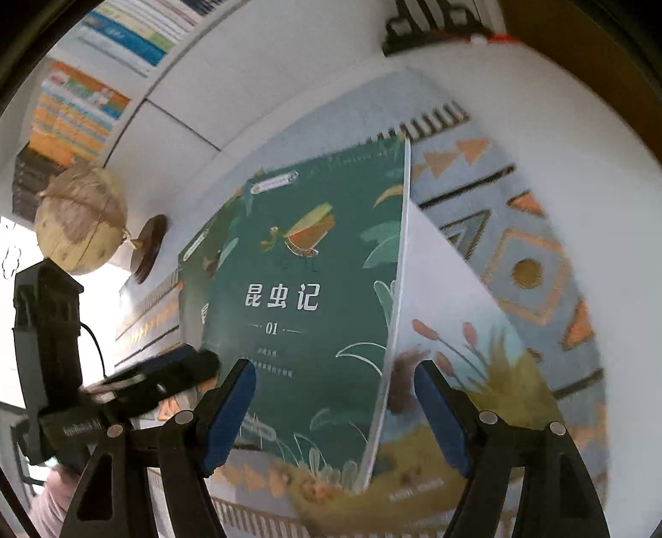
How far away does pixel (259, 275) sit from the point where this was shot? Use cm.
Approx. 19.1 cm

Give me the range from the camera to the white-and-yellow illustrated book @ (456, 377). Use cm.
Approx. 11.3 cm

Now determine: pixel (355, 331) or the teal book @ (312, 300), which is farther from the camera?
The teal book @ (312, 300)

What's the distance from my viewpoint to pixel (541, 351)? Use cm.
Approx. 9.4 cm

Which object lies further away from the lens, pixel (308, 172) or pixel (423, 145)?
Pixel (308, 172)

